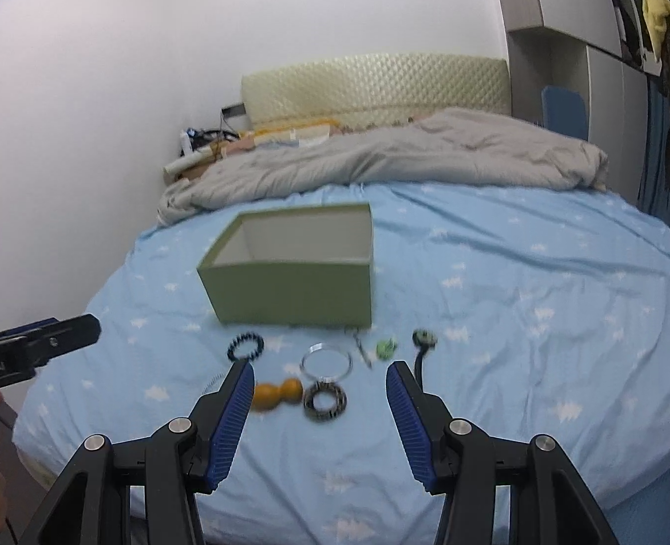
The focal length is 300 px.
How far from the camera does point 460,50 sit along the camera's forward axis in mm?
1496

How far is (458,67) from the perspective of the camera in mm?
1499

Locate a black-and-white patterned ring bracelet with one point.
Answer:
(324, 401)

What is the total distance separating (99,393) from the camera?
340mm

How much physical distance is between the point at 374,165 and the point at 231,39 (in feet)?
5.35

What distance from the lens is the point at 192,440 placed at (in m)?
0.07

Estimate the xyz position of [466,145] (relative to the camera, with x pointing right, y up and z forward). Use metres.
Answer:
(0.528, 0.509, 1.061)

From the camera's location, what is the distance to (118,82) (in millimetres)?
1041

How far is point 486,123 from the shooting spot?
1.10 m

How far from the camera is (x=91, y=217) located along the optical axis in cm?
99.9

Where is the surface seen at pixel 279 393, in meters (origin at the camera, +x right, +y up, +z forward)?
(-0.061, -0.135, 0.317)

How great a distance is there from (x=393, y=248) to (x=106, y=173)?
1.34m

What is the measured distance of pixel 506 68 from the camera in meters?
1.45

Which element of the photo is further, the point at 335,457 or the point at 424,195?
the point at 424,195

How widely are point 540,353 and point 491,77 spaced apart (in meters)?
1.98

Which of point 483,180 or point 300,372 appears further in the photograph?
point 483,180

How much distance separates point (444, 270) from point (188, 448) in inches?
19.37
